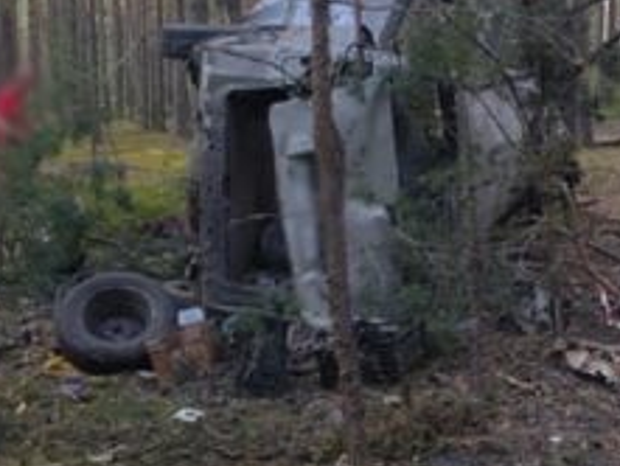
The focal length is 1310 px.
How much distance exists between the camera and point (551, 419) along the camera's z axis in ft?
21.4

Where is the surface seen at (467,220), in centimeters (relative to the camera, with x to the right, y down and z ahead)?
(81, -6, 670)

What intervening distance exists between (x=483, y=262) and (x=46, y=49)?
522cm

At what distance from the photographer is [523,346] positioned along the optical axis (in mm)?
7574

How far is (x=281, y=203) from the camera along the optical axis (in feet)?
23.6

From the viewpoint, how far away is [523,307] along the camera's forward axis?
7.94m

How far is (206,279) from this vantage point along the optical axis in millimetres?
8051

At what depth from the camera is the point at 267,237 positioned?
830cm

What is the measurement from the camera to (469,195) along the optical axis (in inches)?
263

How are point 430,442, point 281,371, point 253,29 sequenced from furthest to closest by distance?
point 253,29 → point 281,371 → point 430,442

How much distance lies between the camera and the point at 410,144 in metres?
7.28

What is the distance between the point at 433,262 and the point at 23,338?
10.1 ft

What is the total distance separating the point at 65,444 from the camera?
20.6 ft

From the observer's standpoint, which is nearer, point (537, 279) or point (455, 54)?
point (455, 54)

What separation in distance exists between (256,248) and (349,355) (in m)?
2.89

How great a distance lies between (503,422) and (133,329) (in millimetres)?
2677

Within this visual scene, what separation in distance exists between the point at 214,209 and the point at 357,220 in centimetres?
127

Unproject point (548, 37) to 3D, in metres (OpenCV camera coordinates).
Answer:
(1.33, -1.09, 7.24)

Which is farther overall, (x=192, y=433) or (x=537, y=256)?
(x=537, y=256)

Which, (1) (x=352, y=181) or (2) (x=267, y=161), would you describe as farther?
(2) (x=267, y=161)

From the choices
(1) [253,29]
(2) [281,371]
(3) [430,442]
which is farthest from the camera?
(1) [253,29]

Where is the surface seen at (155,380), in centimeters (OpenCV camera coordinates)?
(-86, 83, 749)

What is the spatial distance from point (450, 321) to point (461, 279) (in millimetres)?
254
